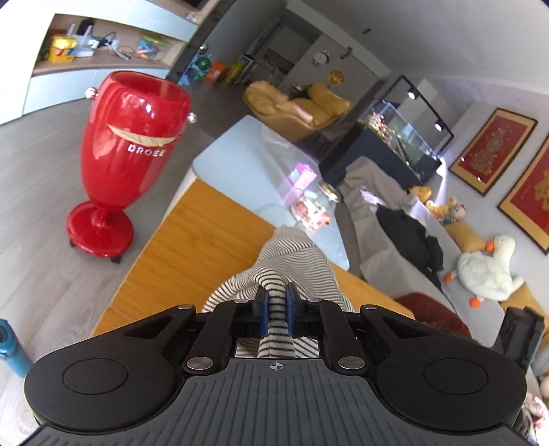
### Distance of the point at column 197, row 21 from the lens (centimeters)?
approximately 182.1 centimeters

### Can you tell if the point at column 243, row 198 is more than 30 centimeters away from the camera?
yes

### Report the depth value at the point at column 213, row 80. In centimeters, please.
approximately 393.2 centimeters

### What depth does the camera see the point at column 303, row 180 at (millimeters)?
approximately 1025 millimeters

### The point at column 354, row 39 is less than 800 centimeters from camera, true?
yes

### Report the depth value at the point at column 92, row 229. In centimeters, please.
approximately 67.8 centimeters

